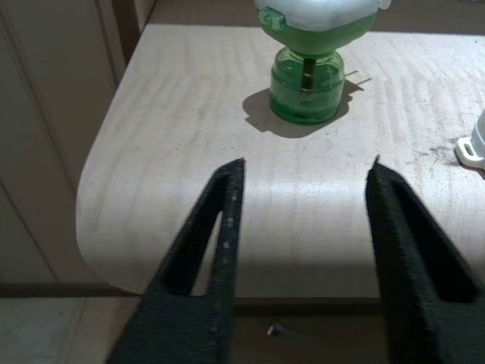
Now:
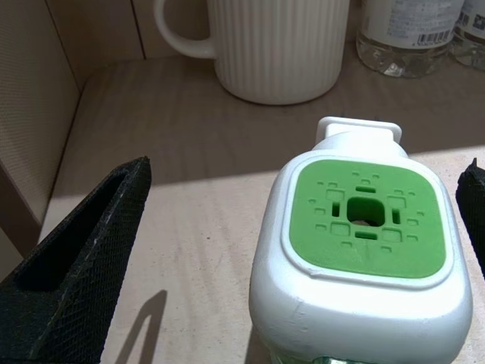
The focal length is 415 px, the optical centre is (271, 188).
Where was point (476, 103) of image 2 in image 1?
[443, 14]
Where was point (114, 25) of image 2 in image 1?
out of view
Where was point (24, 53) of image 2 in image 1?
out of view
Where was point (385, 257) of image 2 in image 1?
out of view
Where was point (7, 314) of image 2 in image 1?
on the gripper
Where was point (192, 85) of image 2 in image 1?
out of view
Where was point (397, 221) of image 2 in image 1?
out of view
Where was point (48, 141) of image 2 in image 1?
out of view
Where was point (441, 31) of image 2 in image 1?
out of view
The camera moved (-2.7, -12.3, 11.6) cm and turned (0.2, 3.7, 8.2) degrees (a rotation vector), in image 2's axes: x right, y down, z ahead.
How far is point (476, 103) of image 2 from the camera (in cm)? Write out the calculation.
In image 1: (443, 14)
Lens distortion: small
Corrected for the turn = (443, 14) rotated by (-0.2, -3.7, -8.2) degrees = (387, -1)
Disparity in y = -1 - 103 = -104 px
Pixels from centre = -1 - 188 = -189 px
Depth = (focal length * move down - pixels from centre * move ahead) / disparity = (415 * (-12.3) - (-189) * 11.6) / (-104) = (-5104.5 - (-2192.4)) / (-104) = -2912.1 / (-104) = 28.0 cm
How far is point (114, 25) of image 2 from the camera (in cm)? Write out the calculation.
In image 1: out of view, so can't triangulate
Depth ≈ 30.3 cm
